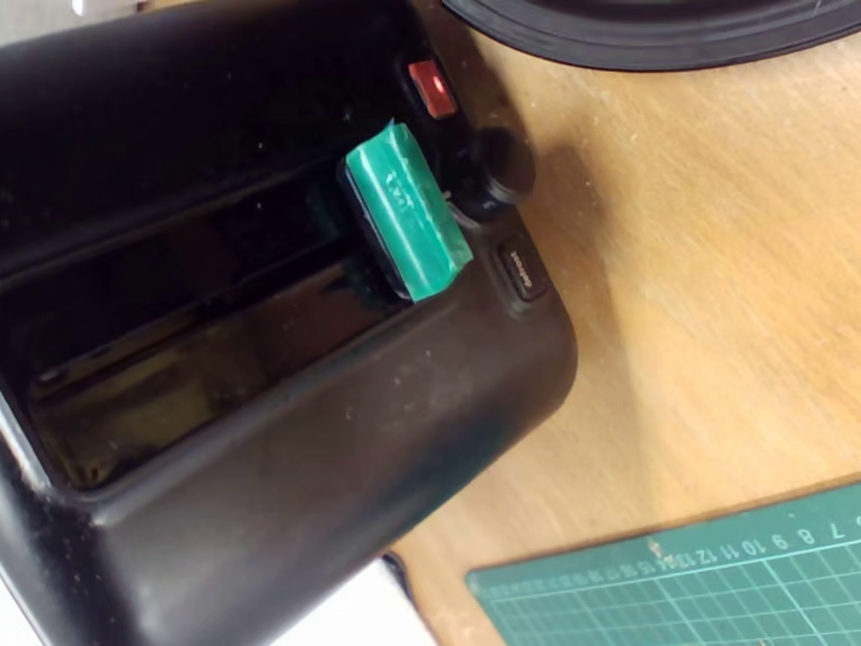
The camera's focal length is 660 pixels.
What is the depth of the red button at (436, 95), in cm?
27.7
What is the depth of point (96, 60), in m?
0.213
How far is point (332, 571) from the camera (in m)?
0.224
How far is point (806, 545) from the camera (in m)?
0.288
